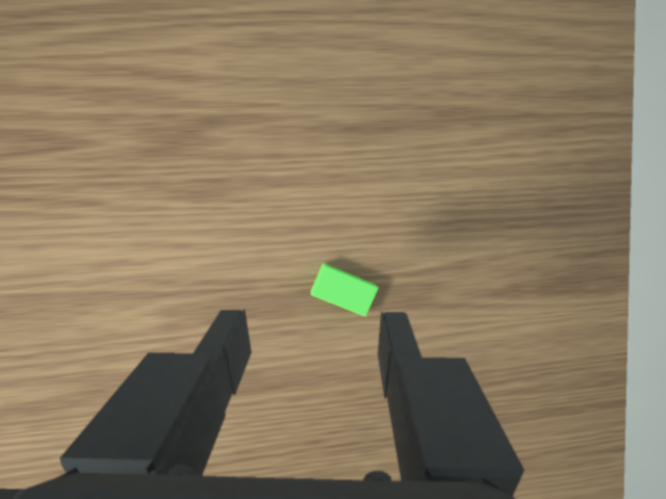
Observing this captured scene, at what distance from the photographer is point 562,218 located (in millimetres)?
216

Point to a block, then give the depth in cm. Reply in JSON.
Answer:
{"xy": [343, 289], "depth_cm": 19.2}

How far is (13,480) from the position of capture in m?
0.191

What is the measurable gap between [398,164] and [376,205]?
32mm

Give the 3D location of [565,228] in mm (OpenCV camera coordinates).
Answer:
(177, -16, 216)

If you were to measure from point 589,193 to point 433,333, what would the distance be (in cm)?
16.0

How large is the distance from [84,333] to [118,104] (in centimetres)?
15.1

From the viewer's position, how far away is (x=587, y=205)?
0.711 ft

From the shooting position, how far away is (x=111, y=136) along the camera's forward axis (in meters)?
0.181

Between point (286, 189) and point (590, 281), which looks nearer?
point (286, 189)

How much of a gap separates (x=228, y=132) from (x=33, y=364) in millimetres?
200

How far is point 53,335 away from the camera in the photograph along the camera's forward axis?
18.7 cm

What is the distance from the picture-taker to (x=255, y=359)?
0.201m

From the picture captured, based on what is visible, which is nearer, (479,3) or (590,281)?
(479,3)

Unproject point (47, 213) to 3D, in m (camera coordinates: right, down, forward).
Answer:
(-0.182, -0.023, 0.181)

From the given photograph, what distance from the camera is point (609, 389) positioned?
231 millimetres

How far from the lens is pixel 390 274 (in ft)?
0.675

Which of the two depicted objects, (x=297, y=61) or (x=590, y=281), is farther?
(x=590, y=281)
